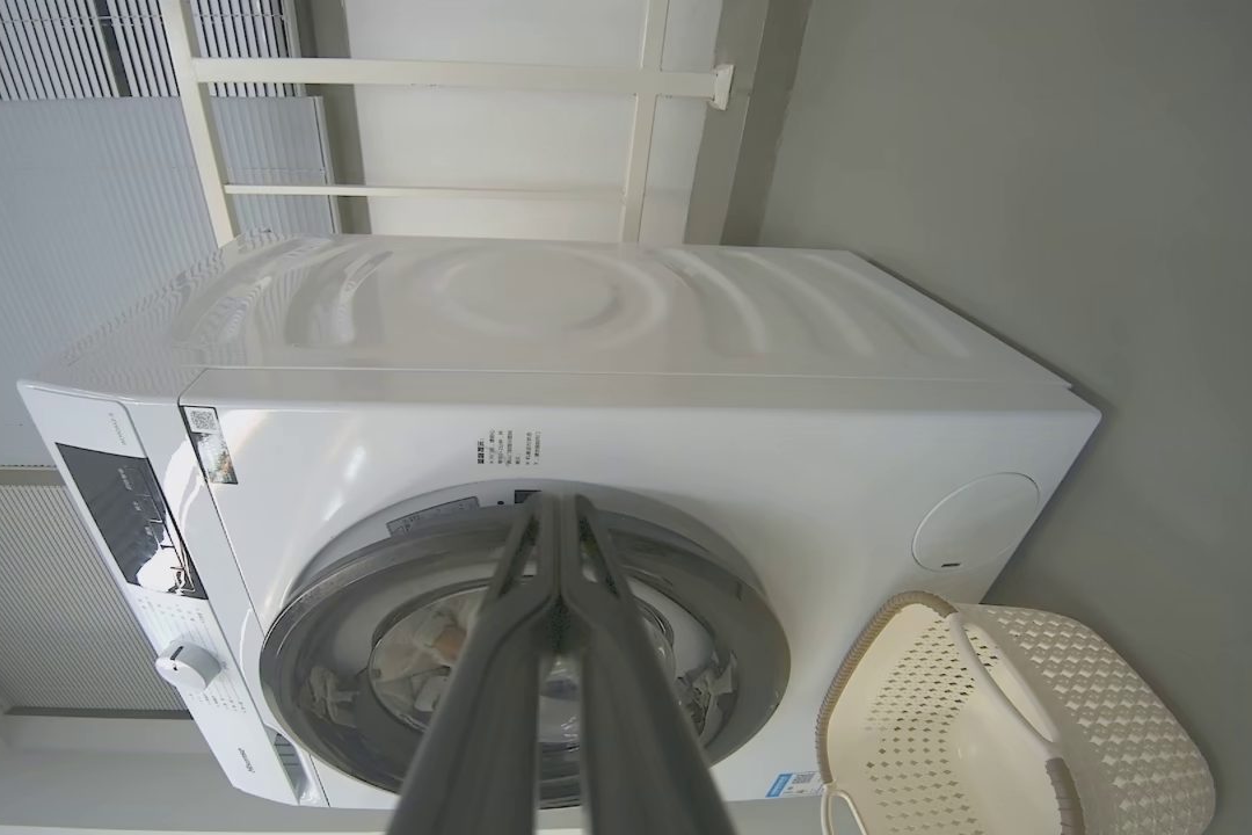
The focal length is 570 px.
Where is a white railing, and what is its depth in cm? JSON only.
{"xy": [648, 82], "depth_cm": 95.0}
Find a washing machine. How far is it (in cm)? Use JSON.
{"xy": [313, 421], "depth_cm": 37.7}
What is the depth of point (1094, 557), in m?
0.418
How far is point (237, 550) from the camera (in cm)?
43.6
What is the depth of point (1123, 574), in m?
0.395
